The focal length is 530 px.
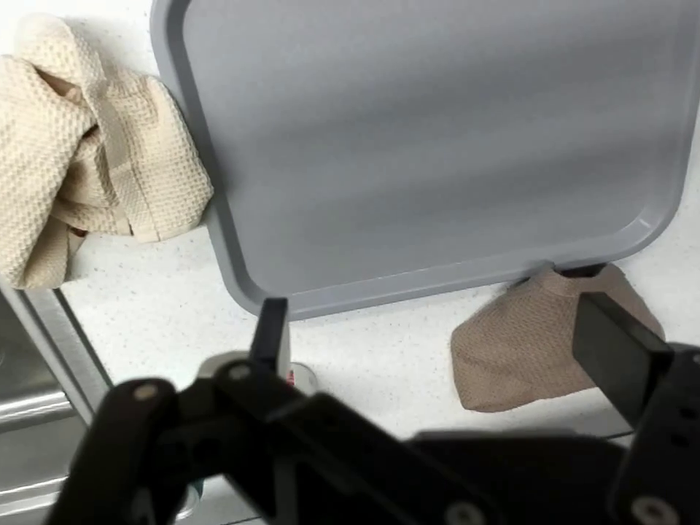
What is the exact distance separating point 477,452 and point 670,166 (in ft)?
1.570

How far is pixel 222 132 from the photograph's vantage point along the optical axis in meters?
0.416

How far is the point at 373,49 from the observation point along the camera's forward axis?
1.315ft

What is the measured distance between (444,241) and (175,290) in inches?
9.90

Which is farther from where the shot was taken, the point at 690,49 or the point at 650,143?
the point at 650,143

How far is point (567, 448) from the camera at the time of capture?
0.302 ft

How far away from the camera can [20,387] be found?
0.659m

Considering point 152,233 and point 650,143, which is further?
point 650,143

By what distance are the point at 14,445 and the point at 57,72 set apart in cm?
49.9

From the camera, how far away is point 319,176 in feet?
1.461

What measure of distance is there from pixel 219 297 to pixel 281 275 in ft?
0.206

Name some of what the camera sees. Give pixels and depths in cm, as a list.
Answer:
- grey tray (445,146): 44.8 cm
- cream cloth (79,161): 36.3 cm
- crumpled brown cloth (516,351): 51.2 cm

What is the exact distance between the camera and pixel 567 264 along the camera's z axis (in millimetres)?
507

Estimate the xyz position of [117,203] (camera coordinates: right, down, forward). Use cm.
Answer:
(-17.7, -4.5, 40.0)

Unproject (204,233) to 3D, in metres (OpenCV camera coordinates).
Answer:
(-0.127, -0.025, 0.459)

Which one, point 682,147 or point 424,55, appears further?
point 682,147

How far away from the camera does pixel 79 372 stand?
51.5cm

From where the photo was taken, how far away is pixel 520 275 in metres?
0.506
